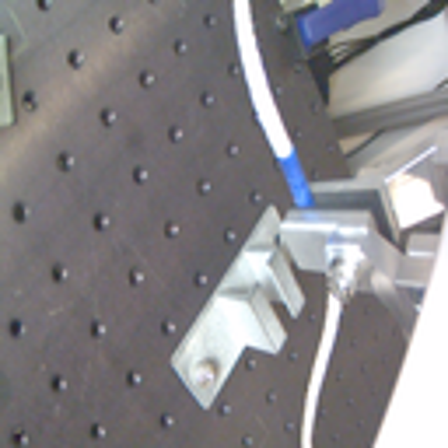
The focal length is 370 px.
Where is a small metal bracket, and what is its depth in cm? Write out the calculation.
Pixel: (239, 316)
Endpoints: (213, 292), (284, 338)
Span in pixels = sqrt((284 - 213)^2 + (338 - 292)^2) = 85 px
Actual span: about 3.9 cm
Depth = focal length * actual span / span in pixels = 370 * 3.9 / 85 = 17.0 cm
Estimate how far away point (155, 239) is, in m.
0.167
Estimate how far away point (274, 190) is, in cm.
21.3
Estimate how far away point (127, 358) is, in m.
0.157
